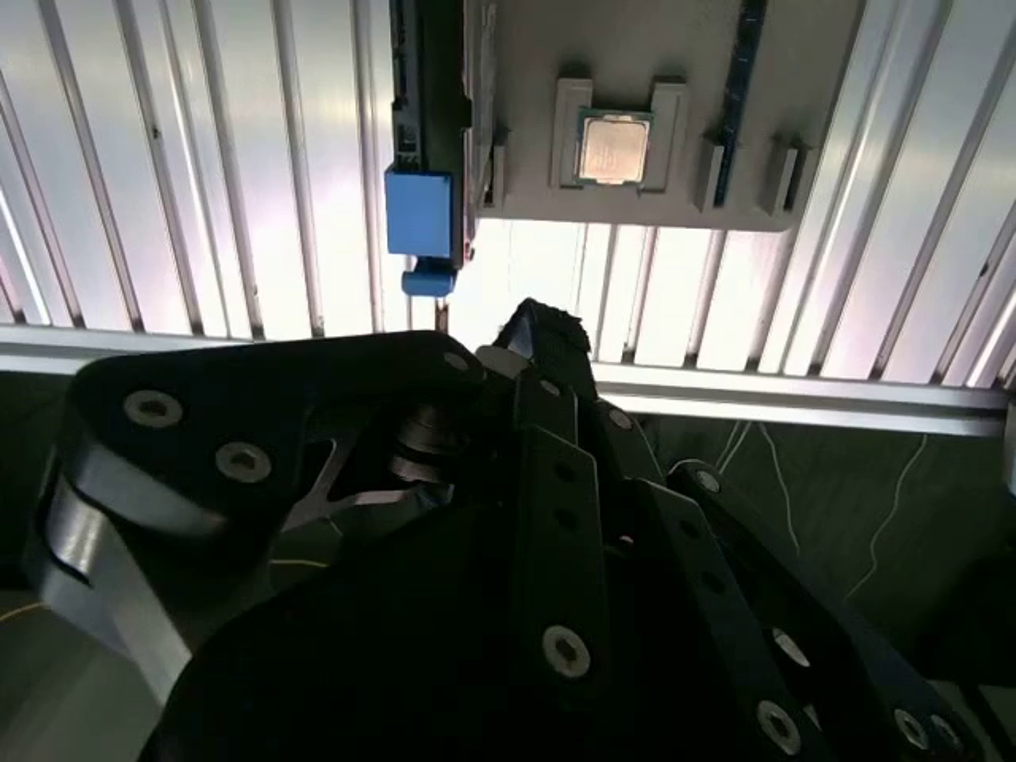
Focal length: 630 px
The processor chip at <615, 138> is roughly 0.032 m across.
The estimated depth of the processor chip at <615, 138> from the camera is 0.316 m.
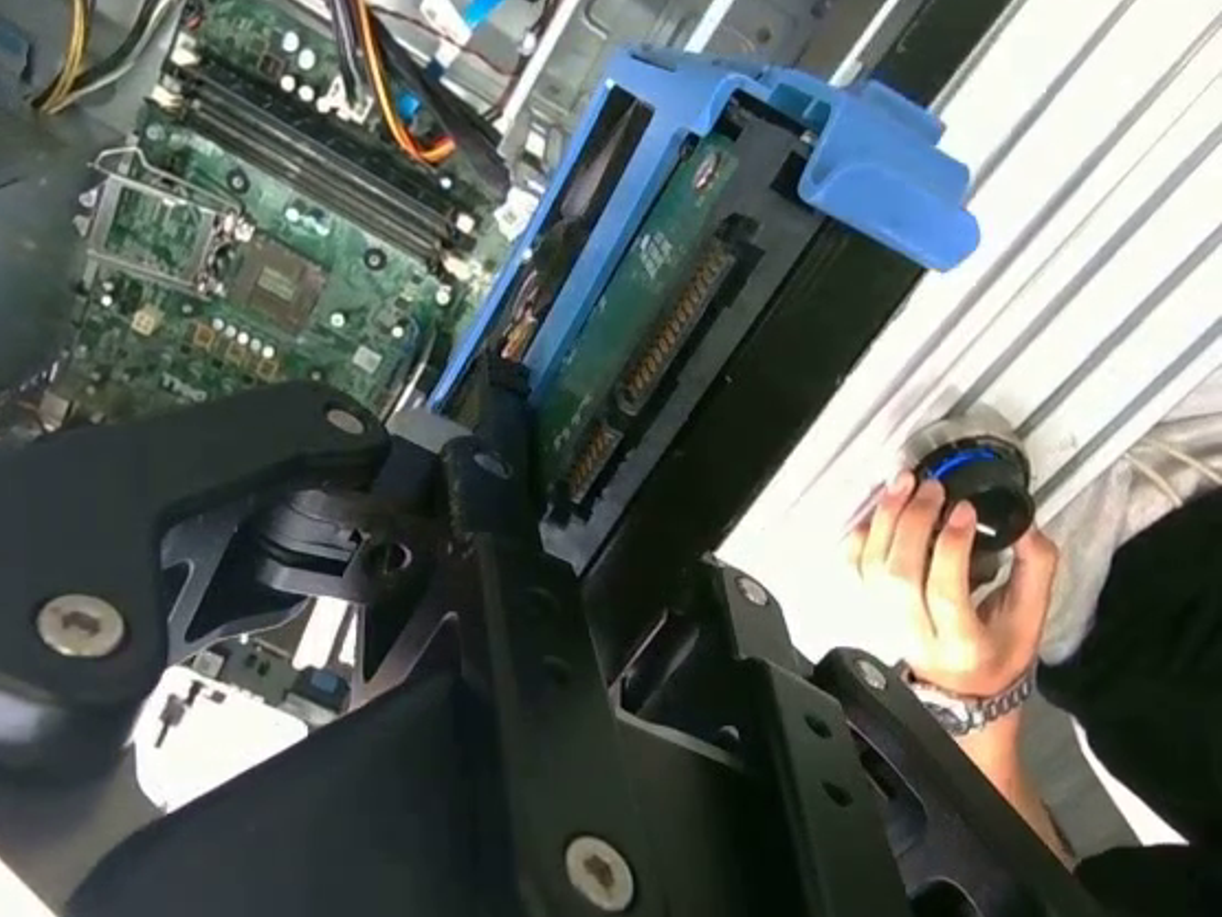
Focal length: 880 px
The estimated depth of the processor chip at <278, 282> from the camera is 0.448 m.
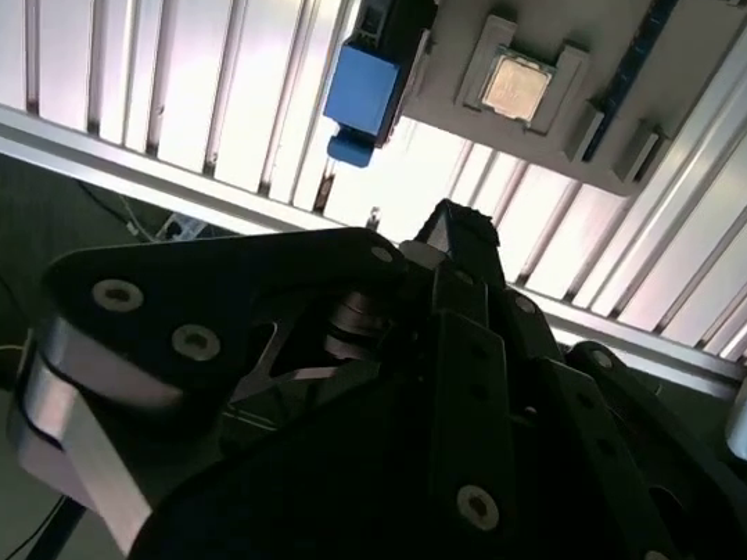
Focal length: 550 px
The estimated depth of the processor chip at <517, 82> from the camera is 0.323 m.
